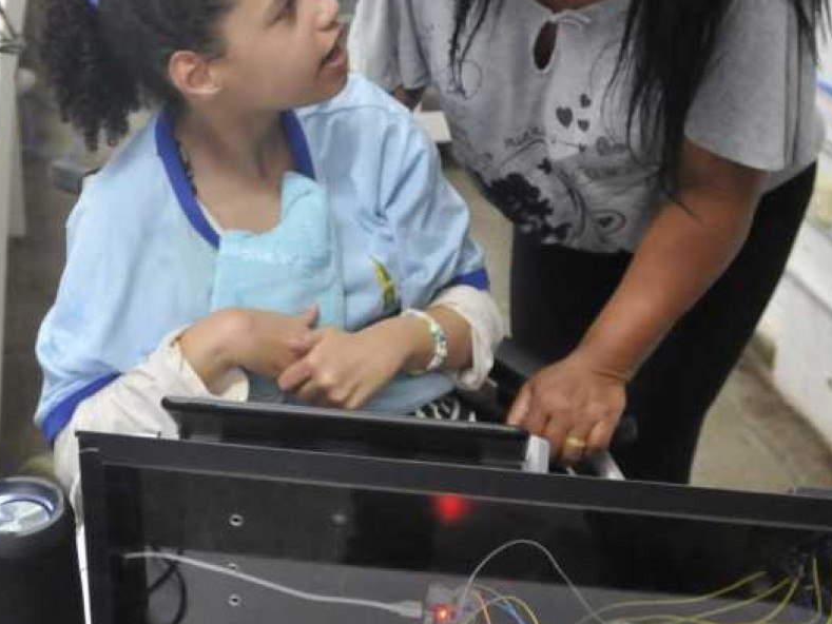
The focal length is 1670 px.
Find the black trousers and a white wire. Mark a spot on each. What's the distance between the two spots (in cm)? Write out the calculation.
Black trousers: at (684, 350), depth ≈ 192.0 cm
White wire: at (286, 590), depth ≈ 126.1 cm
Gap across the image ≈ 50.9 cm
Depth gap = 192.0 - 126.1 = 65.9 cm
Distance = √(gap across the image² + depth gap²) = √(50.9² + 65.9²) = 83.3 cm
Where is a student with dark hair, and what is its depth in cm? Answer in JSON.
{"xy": [611, 42], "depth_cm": 165.2}
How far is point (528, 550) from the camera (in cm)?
119.3
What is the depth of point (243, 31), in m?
1.631
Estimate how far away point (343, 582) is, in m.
1.245
